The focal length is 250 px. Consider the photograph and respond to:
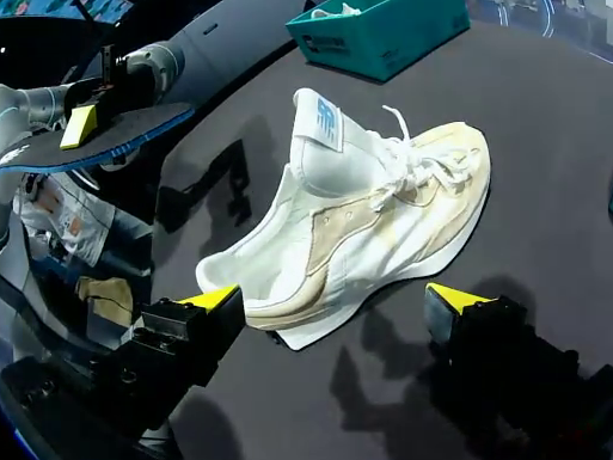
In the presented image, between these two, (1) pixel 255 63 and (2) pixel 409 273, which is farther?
(1) pixel 255 63

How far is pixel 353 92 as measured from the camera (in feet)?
1.37

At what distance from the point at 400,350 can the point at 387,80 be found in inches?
16.83

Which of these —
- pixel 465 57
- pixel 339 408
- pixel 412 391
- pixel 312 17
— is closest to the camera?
pixel 412 391

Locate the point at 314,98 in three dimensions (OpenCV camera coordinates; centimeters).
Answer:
(0.4, -7.7, 13.5)

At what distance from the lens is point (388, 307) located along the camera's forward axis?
0.22m

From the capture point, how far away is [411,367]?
0.18m

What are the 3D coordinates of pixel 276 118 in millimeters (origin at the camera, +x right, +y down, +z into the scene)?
(-69, -239, 512)

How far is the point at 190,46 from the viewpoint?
1.75 metres

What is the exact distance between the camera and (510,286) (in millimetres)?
159

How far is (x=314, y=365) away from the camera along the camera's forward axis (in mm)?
224

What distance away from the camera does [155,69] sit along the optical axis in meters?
0.24

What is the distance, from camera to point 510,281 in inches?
6.33

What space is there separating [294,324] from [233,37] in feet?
8.54

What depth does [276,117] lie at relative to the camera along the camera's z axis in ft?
1.70

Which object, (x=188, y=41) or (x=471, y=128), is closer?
(x=471, y=128)

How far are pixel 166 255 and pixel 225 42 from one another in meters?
2.34

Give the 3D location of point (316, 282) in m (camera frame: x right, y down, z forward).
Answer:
(0.006, 0.037, 0.174)

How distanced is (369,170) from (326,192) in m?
0.03

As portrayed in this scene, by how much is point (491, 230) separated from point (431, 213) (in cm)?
7.7

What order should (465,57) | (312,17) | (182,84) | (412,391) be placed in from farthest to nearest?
(182,84)
(312,17)
(465,57)
(412,391)

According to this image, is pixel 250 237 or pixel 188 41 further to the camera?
pixel 188 41

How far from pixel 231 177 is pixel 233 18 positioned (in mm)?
2302
